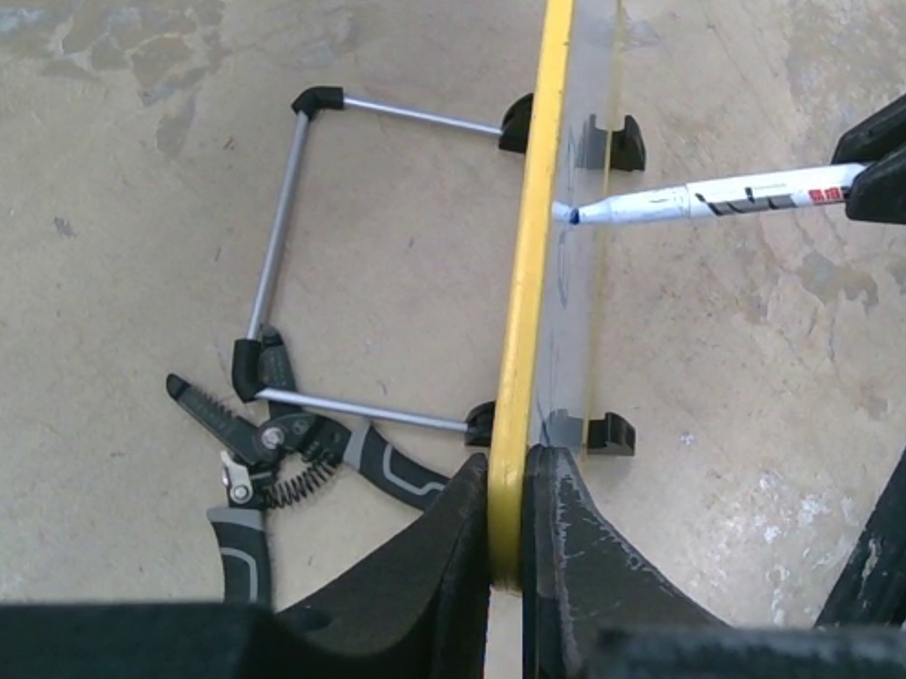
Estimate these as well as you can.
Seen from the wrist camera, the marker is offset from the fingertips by 7.0 cm to the right.
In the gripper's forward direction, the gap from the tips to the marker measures 8.3 cm.
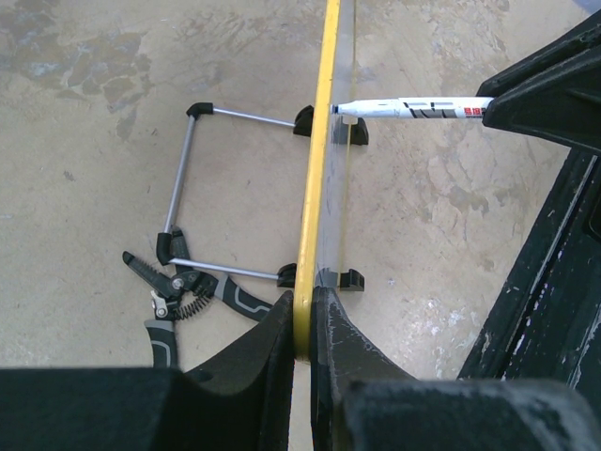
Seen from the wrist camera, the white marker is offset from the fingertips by 4.4 cm to the right.
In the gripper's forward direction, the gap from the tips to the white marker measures 9.0 cm.
